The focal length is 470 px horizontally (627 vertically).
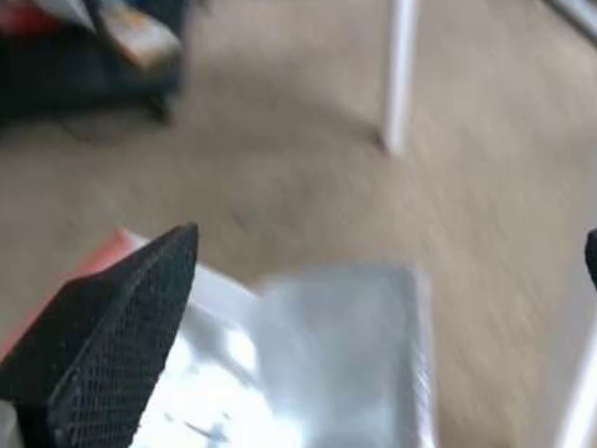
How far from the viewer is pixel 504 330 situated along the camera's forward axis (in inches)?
23.52

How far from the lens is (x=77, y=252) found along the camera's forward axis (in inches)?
30.22

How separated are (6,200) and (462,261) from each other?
0.76 m

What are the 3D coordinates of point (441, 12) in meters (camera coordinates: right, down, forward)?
(0.401, -0.443, 1.265)

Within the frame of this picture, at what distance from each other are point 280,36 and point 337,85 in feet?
0.81

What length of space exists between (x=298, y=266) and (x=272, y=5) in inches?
31.83

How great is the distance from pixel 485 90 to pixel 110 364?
3.382 ft

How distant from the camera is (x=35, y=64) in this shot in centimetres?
97.8

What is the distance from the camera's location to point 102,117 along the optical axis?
3.281ft

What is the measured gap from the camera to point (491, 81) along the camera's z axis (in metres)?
1.01

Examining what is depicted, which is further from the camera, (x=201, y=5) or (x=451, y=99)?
(x=201, y=5)

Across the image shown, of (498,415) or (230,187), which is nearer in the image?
(498,415)

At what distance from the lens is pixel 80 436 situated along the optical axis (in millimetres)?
76

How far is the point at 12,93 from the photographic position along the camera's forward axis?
91.8 centimetres

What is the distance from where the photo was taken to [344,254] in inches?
28.19

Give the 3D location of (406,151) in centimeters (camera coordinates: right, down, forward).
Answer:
(20.5, -10.3, 86.5)

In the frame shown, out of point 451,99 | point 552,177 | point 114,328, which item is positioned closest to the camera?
point 114,328

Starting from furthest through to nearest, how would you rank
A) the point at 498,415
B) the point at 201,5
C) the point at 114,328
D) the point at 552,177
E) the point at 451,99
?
the point at 201,5 > the point at 451,99 > the point at 552,177 > the point at 498,415 > the point at 114,328

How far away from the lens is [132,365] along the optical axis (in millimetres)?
92

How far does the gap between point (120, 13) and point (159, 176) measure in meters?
0.36

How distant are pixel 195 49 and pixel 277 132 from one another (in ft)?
1.17

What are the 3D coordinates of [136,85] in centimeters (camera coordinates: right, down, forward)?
(-30.3, -19.9, 92.8)

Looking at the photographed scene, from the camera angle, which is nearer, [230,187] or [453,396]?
[453,396]
